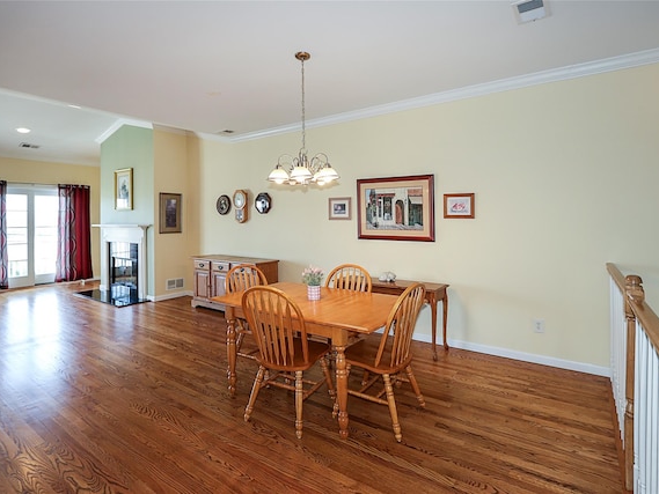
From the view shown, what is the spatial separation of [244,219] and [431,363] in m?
3.59

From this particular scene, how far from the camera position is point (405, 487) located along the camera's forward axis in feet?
6.40

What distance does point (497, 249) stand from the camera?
3671 mm

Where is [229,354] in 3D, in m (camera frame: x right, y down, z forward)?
(-0.77, 0.84, 3.01)

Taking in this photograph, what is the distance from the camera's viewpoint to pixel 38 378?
338 cm

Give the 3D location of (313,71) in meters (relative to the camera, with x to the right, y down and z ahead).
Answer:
(-0.14, -1.52, 3.33)

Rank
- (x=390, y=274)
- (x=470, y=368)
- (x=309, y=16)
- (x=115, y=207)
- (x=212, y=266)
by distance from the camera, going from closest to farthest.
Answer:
1. (x=309, y=16)
2. (x=470, y=368)
3. (x=390, y=274)
4. (x=212, y=266)
5. (x=115, y=207)

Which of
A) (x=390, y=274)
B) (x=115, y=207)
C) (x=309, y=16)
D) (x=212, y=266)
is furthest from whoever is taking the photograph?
(x=115, y=207)

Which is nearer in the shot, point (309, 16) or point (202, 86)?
point (309, 16)

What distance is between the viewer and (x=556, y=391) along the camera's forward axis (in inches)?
116

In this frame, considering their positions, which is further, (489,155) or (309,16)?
(489,155)

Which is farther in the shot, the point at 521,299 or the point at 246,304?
the point at 521,299

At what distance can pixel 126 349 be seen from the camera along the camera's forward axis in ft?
13.3

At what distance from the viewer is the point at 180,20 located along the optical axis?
2.53 m

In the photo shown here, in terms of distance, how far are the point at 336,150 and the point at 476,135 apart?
5.61ft

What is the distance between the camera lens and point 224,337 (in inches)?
177

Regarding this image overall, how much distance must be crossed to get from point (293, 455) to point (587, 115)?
3.46 meters

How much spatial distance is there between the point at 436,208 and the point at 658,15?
218cm

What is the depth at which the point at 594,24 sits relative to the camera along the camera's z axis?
8.30ft

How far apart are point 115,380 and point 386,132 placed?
361 cm

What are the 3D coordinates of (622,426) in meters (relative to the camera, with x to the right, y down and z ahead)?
(1.67, 1.02, 2.13)

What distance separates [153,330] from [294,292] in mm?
2412

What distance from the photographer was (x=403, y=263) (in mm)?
4295
